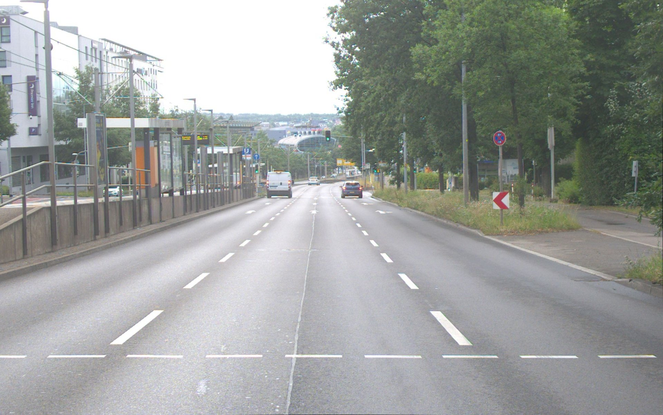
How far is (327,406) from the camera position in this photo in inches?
327

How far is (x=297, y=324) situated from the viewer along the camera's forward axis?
1295 centimetres

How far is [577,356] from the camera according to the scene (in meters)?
10.7

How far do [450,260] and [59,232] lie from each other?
8018 mm

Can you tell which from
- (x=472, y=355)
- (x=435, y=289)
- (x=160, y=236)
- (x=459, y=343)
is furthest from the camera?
(x=160, y=236)

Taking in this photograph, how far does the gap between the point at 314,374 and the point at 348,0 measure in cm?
3523

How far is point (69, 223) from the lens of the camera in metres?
25.3

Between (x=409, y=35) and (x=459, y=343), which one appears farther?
(x=409, y=35)

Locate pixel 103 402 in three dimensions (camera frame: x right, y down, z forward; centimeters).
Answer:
(-161, 140, 841)

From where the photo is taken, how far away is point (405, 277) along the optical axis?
1951 cm

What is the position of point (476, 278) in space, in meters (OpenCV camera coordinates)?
(2.42, 1.24, 19.56)

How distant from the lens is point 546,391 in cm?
884

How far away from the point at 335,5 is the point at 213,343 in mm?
36277

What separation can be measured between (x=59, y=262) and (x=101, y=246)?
188 inches

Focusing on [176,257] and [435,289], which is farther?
[176,257]

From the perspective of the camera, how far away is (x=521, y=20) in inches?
1511

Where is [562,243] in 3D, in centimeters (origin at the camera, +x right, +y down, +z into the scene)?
(577, 99, 2922)

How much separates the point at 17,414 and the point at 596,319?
25.3 feet

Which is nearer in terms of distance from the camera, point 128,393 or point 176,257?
point 128,393

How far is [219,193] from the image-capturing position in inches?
2293

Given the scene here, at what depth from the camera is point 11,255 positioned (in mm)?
20605

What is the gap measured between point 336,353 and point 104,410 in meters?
3.24

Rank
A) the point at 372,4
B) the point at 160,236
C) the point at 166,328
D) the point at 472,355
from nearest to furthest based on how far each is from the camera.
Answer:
the point at 472,355
the point at 166,328
the point at 160,236
the point at 372,4
